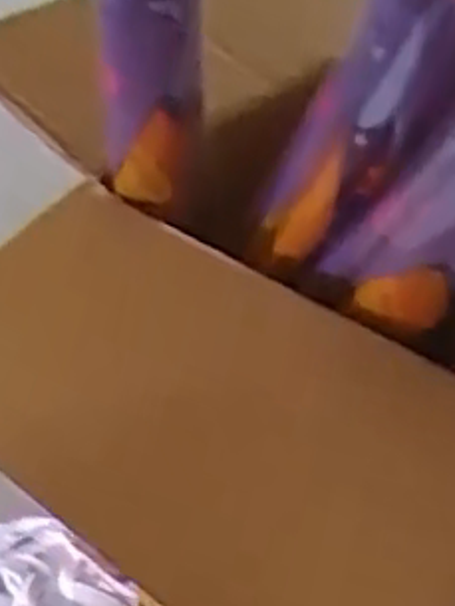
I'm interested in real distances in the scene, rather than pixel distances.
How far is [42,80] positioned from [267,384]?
0.972ft

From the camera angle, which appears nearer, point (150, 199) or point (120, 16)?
point (120, 16)

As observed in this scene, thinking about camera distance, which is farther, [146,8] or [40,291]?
[40,291]

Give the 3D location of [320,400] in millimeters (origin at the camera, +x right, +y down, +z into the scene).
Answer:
(54, 56, 648)

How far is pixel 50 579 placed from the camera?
3.466 feet

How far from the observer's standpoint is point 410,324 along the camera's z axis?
651mm

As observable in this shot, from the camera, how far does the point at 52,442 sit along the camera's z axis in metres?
0.762

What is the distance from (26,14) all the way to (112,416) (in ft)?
0.954

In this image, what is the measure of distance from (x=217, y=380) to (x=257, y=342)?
0.036 meters

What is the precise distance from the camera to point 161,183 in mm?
767

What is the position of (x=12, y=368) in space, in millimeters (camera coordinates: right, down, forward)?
(-151, 46, 778)

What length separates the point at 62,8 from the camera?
75.2 cm

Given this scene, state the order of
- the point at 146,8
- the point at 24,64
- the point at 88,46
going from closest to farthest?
the point at 146,8 → the point at 88,46 → the point at 24,64

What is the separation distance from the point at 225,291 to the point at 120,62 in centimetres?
15.8

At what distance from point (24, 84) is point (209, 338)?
0.873 ft

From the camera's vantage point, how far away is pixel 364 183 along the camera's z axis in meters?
0.688

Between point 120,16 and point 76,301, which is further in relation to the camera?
point 76,301

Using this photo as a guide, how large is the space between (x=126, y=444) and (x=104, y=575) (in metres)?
0.346

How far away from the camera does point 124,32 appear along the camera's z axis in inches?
27.47

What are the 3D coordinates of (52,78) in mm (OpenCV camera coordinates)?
(-124, -158, 803)

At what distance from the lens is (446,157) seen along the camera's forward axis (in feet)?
2.089

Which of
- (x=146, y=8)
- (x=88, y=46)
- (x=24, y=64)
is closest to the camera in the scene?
(x=146, y=8)

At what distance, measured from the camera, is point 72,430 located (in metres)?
0.755
